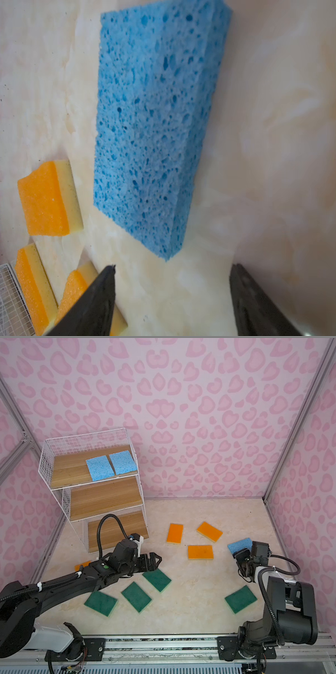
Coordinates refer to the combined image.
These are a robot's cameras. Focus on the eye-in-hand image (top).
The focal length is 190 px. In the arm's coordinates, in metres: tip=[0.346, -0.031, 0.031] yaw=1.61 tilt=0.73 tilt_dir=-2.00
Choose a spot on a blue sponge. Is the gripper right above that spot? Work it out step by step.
Blue sponge: pixel (152, 116)
Going straight down, the gripper lands at: (193, 254)
Error right in the image: about -0.015 m
Error up in the image: about 0.075 m
Image right, in the arm's axes = (cos(yaw), sin(yaw)) = (cos(1.61), sin(1.61)) = (-0.039, 0.999)
Image up, in the arm's axes = (-sin(yaw), cos(yaw)) = (-0.999, -0.039)
Move = error right * image right + error up * image up = -0.015 * (-0.039, 0.999) + 0.075 * (-0.999, -0.039) = (-0.074, -0.018) m
Target = tip + move = (0.346, -0.031) + (-0.074, -0.018) = (0.272, -0.049) m
Distance to move = sqrt((-0.074)^2 + (-0.018)^2) = 0.076 m
Lined up (within 0.02 m)? 0.076 >= 0.02, so no
